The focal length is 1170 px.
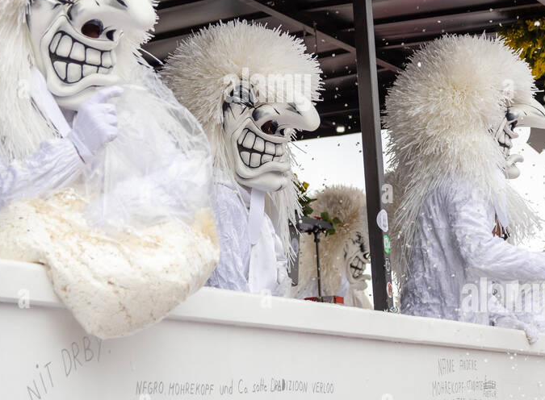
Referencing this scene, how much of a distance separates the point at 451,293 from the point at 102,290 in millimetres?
2808

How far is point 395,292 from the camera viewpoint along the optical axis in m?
5.95

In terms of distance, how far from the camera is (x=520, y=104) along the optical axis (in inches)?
232

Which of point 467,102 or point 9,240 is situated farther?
point 467,102

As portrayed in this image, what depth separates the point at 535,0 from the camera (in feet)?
21.2

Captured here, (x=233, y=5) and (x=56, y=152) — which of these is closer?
(x=56, y=152)

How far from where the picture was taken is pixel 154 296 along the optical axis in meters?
3.04

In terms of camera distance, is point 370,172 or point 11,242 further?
point 370,172

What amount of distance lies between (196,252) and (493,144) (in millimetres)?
2779

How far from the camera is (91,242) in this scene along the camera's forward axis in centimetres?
308

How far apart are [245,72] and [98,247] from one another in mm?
2088

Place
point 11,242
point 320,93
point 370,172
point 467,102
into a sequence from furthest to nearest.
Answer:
1. point 320,93
2. point 467,102
3. point 370,172
4. point 11,242

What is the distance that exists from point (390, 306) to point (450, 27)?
280 centimetres

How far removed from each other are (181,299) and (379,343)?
1.35m

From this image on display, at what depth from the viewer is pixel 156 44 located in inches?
269

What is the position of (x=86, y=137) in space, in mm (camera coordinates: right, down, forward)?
(-528, -178, 3309)

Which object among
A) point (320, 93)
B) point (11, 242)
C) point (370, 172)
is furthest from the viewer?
point (320, 93)

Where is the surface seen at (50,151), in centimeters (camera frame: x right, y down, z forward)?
(-62, -14, 326)

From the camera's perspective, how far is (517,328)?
538cm

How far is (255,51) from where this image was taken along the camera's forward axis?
506cm

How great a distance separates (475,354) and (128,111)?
83.1 inches

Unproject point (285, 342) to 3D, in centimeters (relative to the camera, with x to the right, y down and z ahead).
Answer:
(4, 46, 377)

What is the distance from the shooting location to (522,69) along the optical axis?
5902 millimetres
